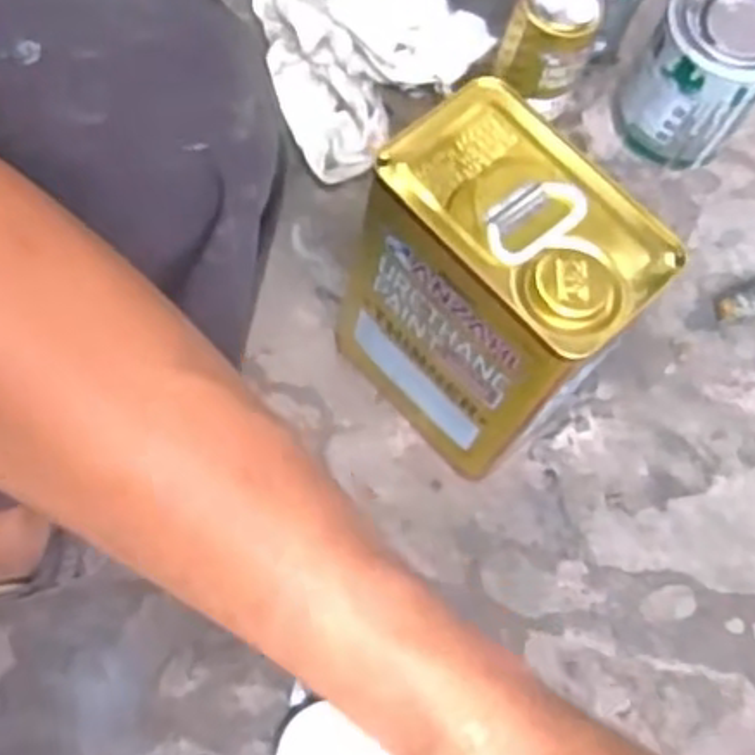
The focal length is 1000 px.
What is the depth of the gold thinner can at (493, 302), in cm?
67.7
